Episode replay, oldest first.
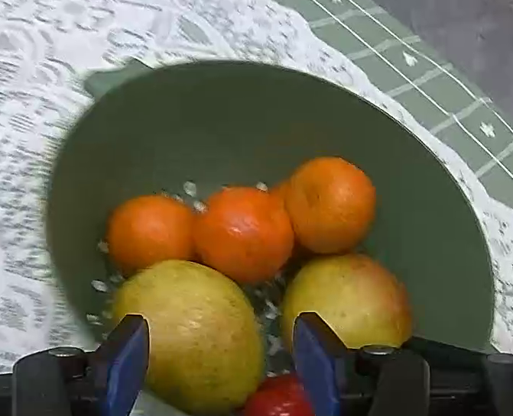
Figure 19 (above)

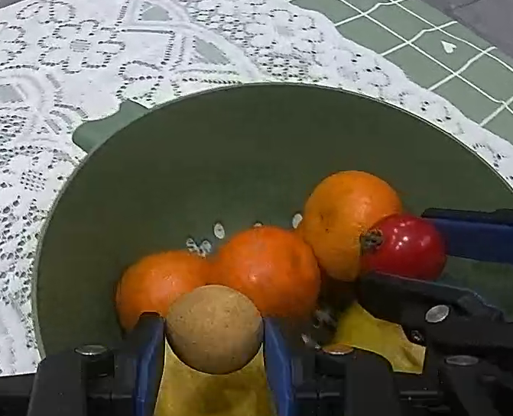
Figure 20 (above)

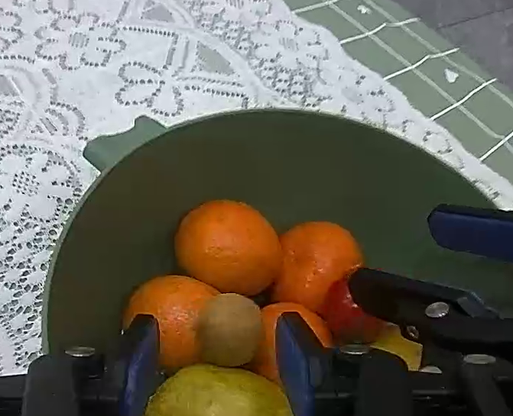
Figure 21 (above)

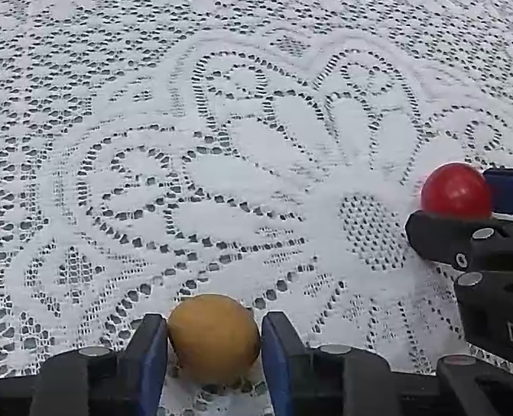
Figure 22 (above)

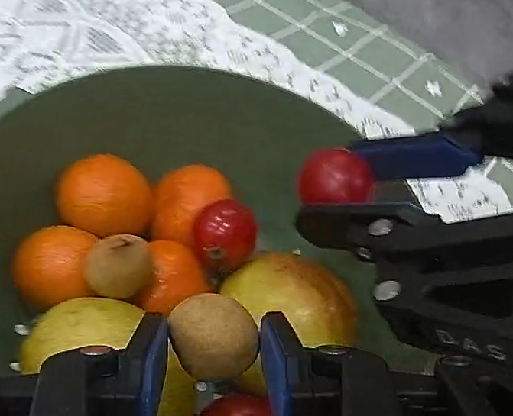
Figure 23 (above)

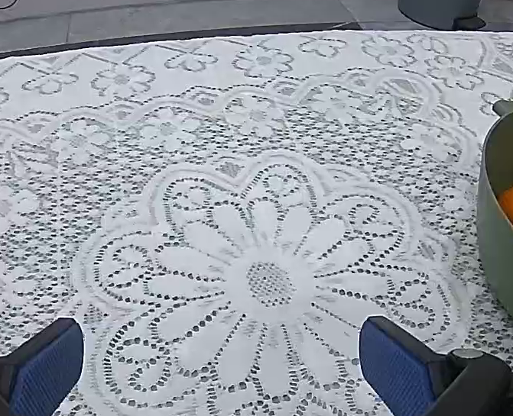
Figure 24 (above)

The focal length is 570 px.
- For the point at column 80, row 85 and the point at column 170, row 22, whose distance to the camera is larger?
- the point at column 170, row 22
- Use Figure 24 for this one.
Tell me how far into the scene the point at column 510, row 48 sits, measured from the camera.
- approx. 614 mm
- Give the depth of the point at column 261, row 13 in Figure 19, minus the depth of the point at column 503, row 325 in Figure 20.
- 344 mm
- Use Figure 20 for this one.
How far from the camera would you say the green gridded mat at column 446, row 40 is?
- approx. 457 mm
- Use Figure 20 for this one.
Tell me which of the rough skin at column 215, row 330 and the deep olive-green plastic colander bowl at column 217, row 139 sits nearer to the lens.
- the rough skin
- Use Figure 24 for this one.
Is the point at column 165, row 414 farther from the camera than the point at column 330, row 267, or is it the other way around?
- the point at column 330, row 267
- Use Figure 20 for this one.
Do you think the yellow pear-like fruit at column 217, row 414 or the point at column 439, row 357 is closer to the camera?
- the point at column 439, row 357
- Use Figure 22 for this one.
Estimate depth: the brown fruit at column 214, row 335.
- approx. 150 mm
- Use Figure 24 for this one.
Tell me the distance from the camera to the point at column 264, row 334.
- approx. 328 mm
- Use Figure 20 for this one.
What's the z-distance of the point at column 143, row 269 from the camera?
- approx. 231 mm
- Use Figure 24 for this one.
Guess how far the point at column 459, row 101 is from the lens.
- approx. 521 mm
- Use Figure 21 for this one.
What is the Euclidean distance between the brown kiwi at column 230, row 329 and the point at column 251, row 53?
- approx. 264 mm
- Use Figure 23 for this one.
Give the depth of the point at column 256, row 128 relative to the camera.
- approx. 279 mm
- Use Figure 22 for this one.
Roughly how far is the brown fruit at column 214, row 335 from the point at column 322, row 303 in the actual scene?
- approx. 55 mm
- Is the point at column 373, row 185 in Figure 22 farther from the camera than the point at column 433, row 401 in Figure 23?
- yes
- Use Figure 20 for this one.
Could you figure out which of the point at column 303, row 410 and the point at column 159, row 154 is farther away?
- the point at column 159, row 154
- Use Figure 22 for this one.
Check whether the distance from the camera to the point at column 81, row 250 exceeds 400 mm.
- no
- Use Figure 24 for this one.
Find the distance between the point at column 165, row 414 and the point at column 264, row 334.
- approx. 75 mm
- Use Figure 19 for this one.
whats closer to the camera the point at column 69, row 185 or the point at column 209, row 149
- the point at column 69, row 185
